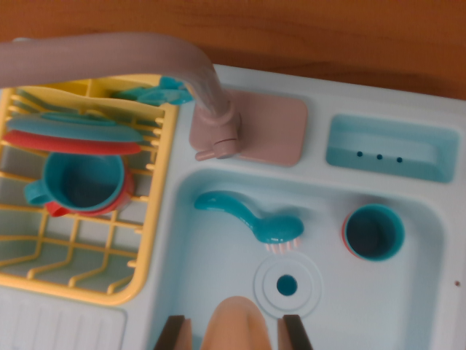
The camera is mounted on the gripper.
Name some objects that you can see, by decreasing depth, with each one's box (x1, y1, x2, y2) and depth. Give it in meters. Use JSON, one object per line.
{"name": "yellow dish rack", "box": [0, 75, 178, 306], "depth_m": 0.398}
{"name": "blue cup", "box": [25, 153, 125, 211], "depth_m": 0.379}
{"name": "toy sink", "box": [0, 66, 466, 350], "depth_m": 0.371}
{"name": "blue cup", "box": [342, 204, 405, 261], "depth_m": 0.370}
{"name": "red cup", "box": [45, 168, 135, 217], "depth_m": 0.363}
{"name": "blue dish brush", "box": [194, 191, 304, 254], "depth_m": 0.360}
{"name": "pink toy faucet", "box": [0, 33, 307, 166], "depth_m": 0.327}
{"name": "blue plate", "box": [7, 112, 143, 142], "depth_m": 0.306}
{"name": "red plate", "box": [3, 130, 141, 155], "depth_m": 0.301}

